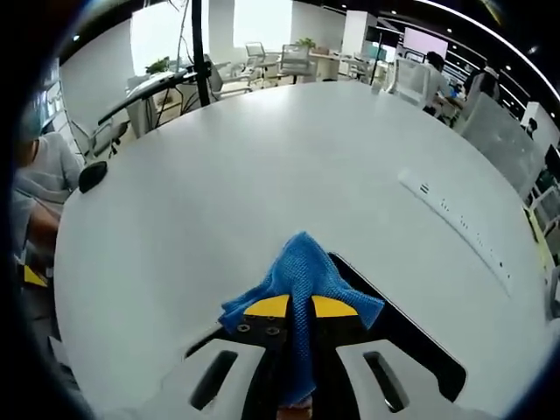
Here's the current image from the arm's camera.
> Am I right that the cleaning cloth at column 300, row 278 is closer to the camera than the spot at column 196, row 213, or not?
Yes.
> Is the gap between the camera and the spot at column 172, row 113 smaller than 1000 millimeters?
No.
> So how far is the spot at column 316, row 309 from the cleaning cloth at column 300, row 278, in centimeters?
Roughly 2.8 centimeters.
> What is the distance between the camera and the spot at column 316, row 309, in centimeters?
Roughly 9.2 centimeters.
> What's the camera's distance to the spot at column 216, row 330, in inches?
Roughly 4.4 inches.
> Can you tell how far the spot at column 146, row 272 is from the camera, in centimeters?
Roughly 13.8 centimeters.
